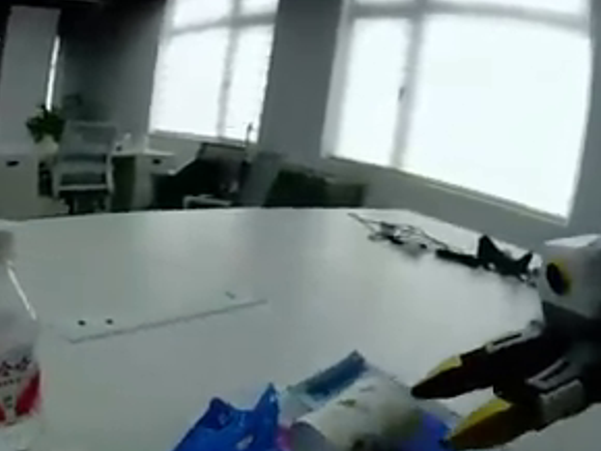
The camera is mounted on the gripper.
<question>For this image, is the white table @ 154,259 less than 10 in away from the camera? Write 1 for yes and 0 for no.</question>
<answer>0</answer>
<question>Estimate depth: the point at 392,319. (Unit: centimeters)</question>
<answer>65.1</answer>
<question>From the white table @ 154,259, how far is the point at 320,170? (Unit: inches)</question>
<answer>94.6</answer>
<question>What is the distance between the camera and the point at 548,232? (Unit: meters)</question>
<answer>2.133</answer>
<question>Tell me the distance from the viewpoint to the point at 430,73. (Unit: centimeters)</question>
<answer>259.8</answer>
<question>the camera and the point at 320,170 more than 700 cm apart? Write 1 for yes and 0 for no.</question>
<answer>0</answer>
